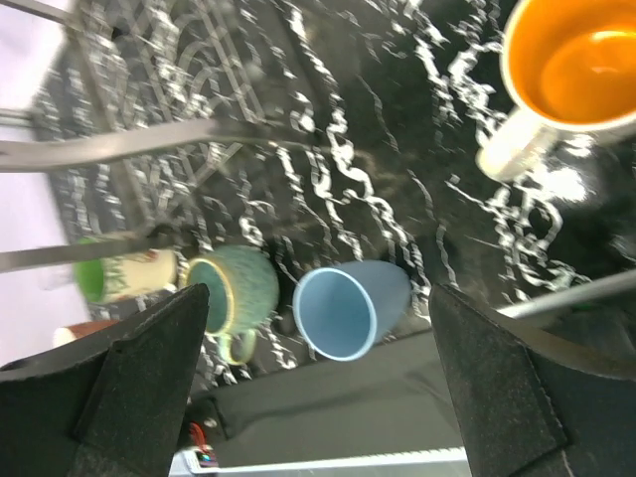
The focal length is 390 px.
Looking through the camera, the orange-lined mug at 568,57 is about 27.8 cm away.
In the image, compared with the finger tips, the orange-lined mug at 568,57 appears higher.
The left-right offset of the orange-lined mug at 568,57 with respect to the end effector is 18.1 cm right.
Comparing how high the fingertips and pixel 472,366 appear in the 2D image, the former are higher.
